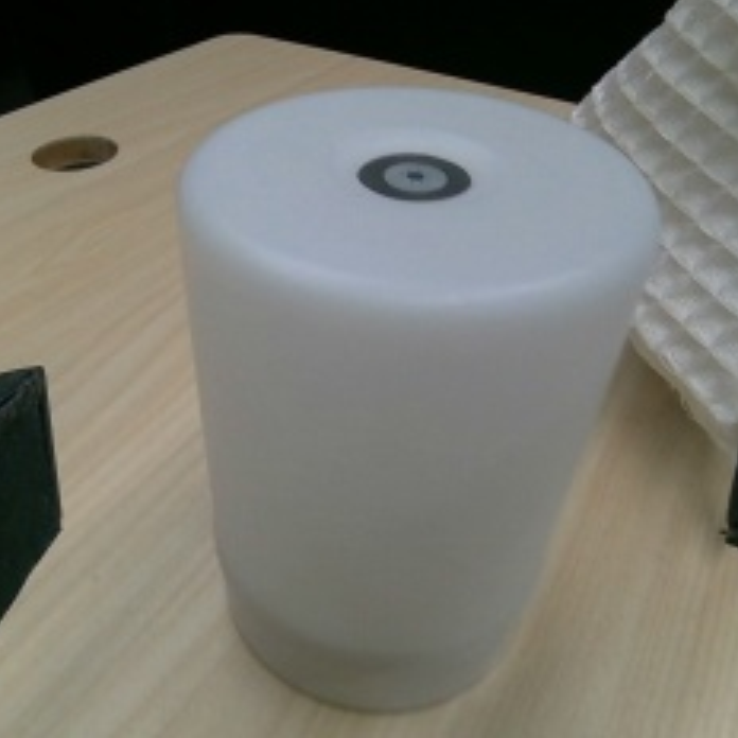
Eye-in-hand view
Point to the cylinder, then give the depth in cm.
(405, 389), 10.3 centimetres
